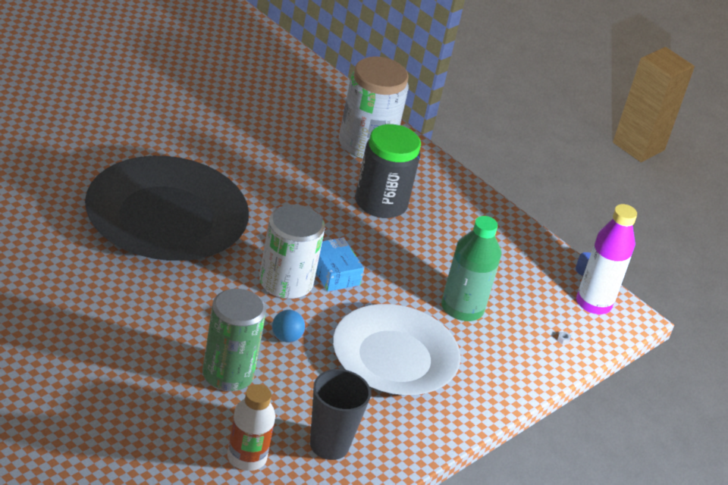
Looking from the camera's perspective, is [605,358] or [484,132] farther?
[484,132]

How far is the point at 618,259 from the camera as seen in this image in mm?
2306

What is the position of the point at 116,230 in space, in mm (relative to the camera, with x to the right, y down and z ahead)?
(-336, -16, 2316)

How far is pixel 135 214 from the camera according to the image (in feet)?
7.74

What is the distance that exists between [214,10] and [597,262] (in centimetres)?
83.6

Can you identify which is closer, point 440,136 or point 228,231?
point 228,231

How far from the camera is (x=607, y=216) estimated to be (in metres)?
4.05

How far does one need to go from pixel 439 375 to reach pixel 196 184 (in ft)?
1.55

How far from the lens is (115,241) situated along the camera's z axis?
2286 millimetres

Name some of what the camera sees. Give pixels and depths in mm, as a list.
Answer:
- bottle (252, 429): 1997 mm
- cup (337, 411): 2010 mm

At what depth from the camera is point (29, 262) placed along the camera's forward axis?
7.395 ft

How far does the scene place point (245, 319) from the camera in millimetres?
2063

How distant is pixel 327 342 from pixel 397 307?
113mm

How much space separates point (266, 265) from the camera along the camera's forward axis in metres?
2.27

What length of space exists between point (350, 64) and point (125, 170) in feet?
4.55

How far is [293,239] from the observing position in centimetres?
221.5

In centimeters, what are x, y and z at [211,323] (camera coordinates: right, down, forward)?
(-18.7, 10.0, 208.8)

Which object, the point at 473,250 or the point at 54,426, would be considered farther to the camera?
the point at 473,250
